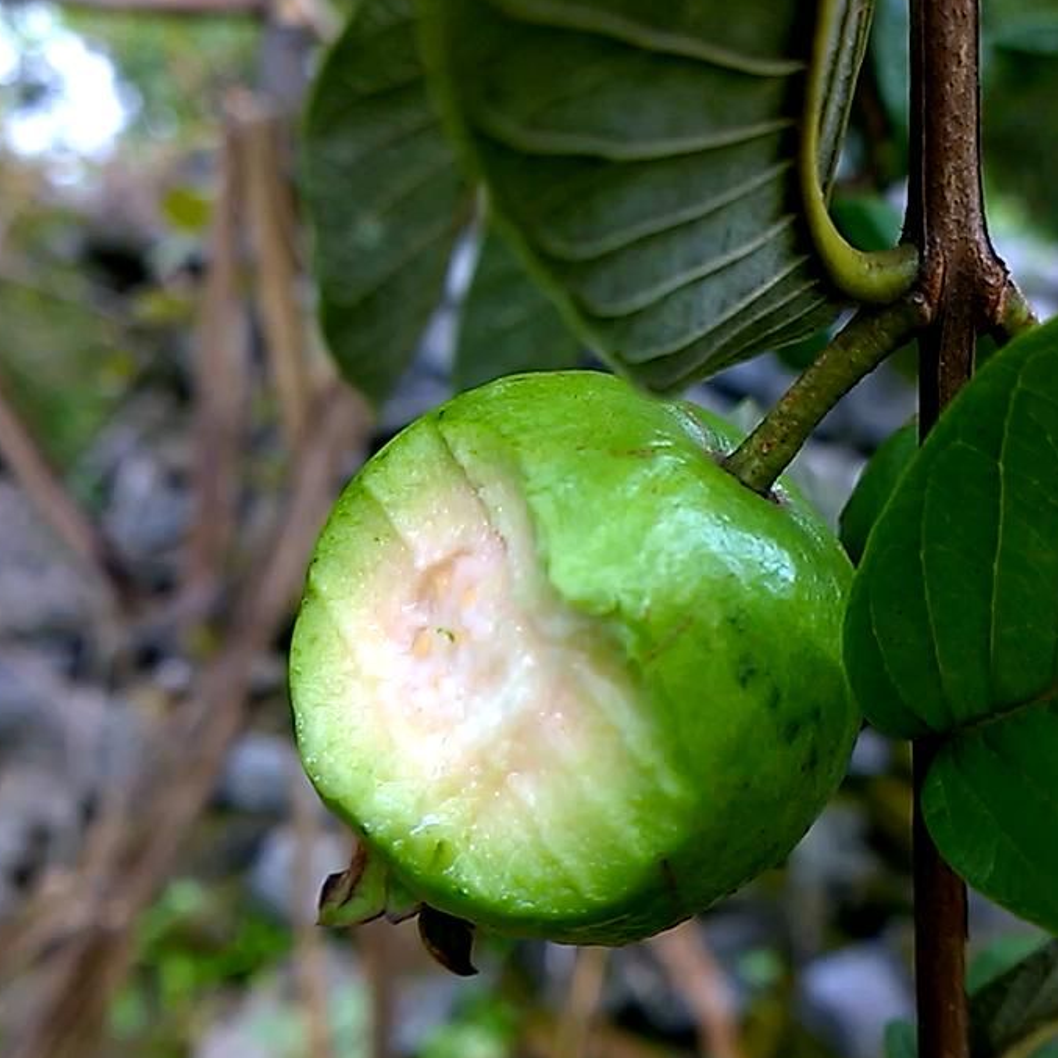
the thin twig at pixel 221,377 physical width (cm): 2.3
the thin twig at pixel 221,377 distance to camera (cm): 82.9
